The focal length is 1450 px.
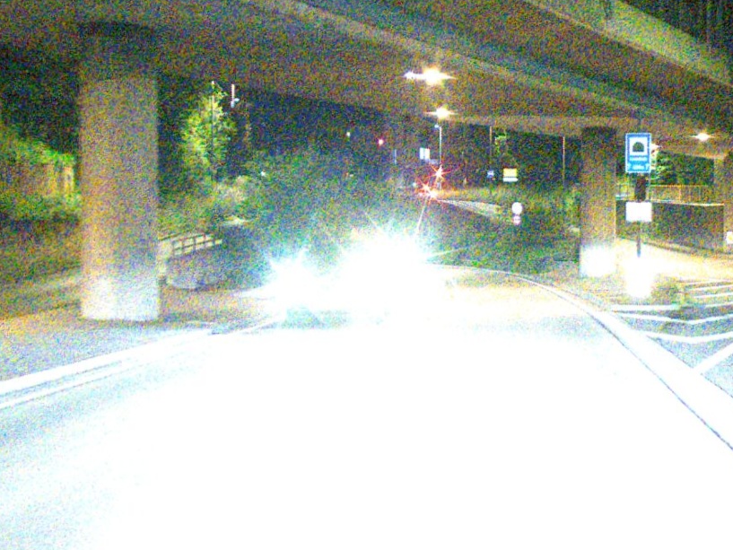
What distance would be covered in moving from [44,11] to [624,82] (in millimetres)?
22354

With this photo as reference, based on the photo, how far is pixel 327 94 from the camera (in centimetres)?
4099

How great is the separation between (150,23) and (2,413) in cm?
1331

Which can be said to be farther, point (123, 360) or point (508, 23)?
point (508, 23)

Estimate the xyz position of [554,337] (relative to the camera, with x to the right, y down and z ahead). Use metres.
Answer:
(2.92, 0.93, 22.44)

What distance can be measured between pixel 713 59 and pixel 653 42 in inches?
273

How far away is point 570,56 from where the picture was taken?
37.3 meters

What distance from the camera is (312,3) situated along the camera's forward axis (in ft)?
82.2

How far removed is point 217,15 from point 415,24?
5.81 meters

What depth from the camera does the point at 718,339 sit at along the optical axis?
2121cm

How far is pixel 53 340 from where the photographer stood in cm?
2184

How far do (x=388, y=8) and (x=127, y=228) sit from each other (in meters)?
6.31

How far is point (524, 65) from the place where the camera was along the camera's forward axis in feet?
116

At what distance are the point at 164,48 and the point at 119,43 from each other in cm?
370

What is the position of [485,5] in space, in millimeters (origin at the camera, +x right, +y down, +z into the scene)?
(2441, -5295, 29776)

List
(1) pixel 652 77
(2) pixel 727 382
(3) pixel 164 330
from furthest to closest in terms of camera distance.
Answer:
1. (1) pixel 652 77
2. (3) pixel 164 330
3. (2) pixel 727 382

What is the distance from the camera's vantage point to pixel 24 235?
47149 millimetres

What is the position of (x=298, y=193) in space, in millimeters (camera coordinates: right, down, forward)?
(-2056, -2419, 45369)

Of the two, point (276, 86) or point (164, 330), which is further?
point (276, 86)

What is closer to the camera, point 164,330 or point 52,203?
point 164,330

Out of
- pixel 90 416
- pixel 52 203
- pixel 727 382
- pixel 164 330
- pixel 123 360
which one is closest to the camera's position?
pixel 90 416

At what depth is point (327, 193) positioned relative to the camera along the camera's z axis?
45.8 meters

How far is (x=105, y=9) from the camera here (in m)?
24.3
